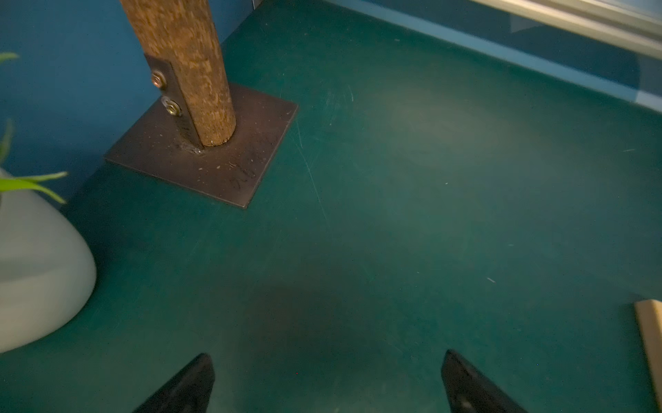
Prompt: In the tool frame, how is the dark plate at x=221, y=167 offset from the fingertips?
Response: Left by 4.0 in, up by 0.9 in and forward by 5.8 in

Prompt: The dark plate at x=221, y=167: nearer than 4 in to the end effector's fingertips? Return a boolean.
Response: False

